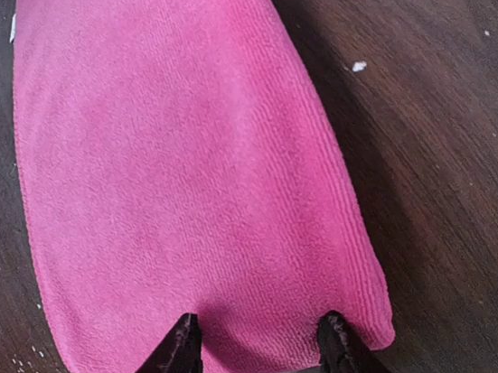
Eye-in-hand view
Relative to my fingers, the pink towel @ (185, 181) is on my left.
In the pointing direction, the distance still to close between the jaws and the pink towel is 2.9 cm.
According to the wrist camera, the pink towel sits relative to the claw's center line at 4.0 cm up.
